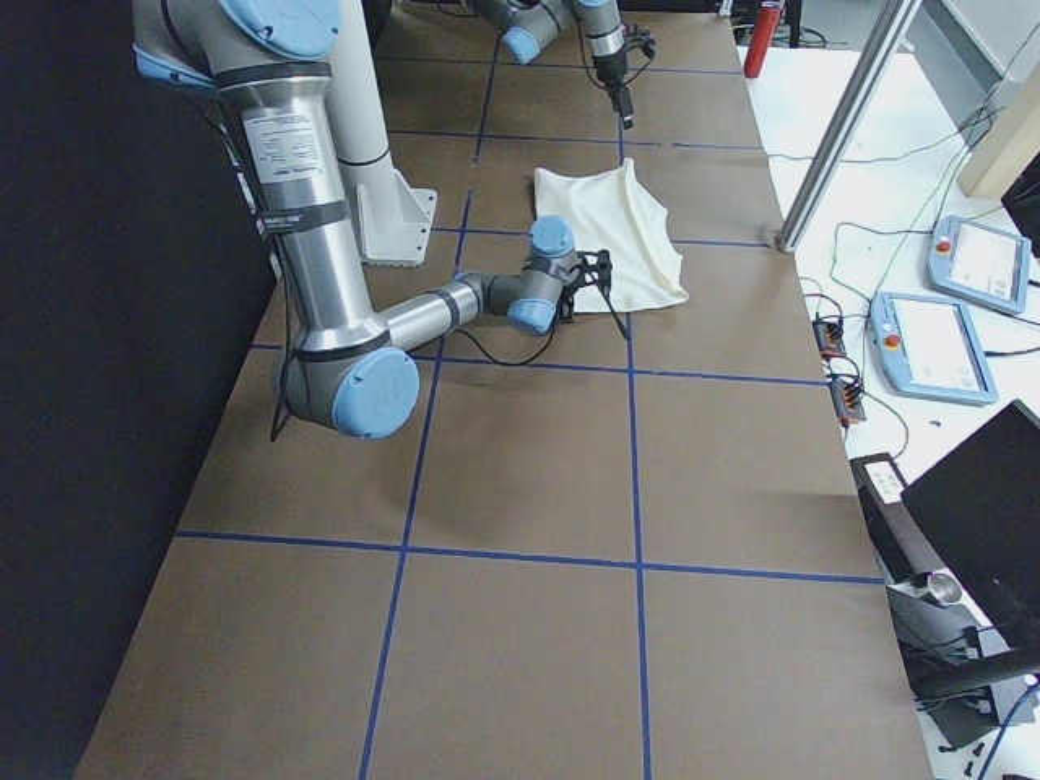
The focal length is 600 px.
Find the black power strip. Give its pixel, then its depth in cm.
(847, 394), 128.2 cm
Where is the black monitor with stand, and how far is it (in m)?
(980, 506), 0.864 m
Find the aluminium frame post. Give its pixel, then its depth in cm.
(889, 28), 101.8 cm
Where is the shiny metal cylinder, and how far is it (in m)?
(941, 585), 1.063 m
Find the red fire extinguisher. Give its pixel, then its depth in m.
(766, 30), 1.960 m
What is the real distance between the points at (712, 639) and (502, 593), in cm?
33.6
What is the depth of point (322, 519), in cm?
105.2
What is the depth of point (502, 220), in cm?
150.1
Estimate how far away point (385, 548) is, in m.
1.021
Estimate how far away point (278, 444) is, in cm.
113.6
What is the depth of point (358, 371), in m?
0.684
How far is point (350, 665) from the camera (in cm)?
91.6
